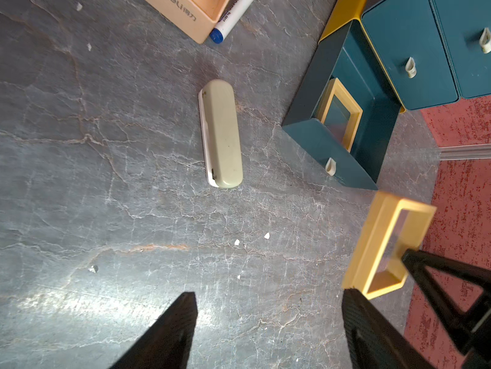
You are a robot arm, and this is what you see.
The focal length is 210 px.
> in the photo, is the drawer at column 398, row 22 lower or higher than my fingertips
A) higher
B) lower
A
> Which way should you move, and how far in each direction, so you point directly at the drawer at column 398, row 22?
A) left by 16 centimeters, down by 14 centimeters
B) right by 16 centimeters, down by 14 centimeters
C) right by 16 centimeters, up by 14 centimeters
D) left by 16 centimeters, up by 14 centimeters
C
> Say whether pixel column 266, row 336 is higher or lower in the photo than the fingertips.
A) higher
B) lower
B
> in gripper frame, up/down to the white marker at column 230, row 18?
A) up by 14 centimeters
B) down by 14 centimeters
A
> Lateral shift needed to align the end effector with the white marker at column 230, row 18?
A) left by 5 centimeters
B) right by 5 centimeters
A
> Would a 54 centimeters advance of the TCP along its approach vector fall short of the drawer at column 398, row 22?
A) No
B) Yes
A
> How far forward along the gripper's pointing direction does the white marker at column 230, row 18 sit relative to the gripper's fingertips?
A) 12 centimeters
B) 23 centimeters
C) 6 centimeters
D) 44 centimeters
B
